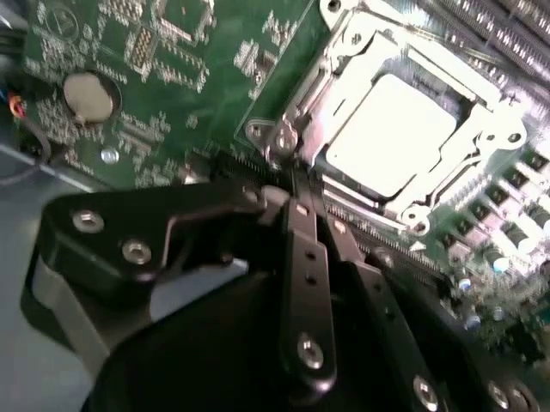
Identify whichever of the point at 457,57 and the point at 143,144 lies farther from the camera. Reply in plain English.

For the point at 457,57 versus the point at 143,144, the deeper object is the point at 143,144.

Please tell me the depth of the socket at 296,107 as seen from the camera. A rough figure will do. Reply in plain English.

Relative to the camera, the socket at 296,107 sits at a depth of 14 cm.

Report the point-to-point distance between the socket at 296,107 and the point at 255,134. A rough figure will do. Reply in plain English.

The socket at 296,107 and the point at 255,134 sit about 2 cm from each other.

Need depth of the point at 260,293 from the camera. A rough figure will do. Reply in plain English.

The photo places the point at 260,293 at a depth of 8 cm.

